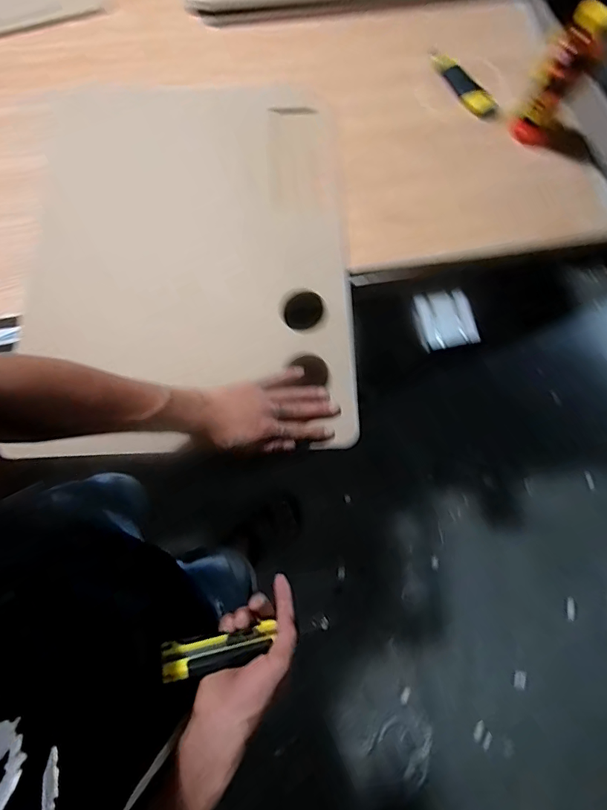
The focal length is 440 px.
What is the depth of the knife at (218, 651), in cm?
45.0
